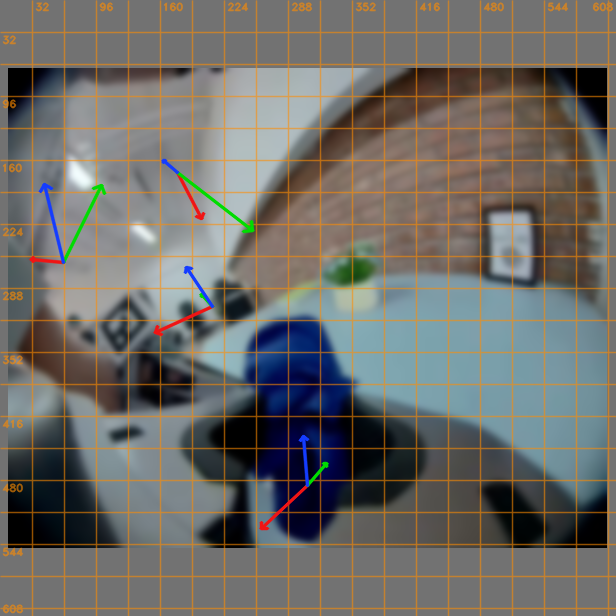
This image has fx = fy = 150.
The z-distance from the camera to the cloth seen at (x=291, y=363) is 0.09 m.
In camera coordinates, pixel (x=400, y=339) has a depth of 0.26 m.
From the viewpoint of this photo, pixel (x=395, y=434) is 0.05 m away.
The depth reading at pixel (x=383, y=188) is 0.47 m.
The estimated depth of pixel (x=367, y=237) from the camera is 0.64 m.
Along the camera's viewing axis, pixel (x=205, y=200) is 2.53 m out.
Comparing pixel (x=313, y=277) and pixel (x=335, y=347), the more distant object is pixel (x=313, y=277).
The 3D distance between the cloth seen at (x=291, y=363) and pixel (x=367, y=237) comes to 0.70 m.
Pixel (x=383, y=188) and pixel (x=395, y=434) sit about 0.69 m from each other.
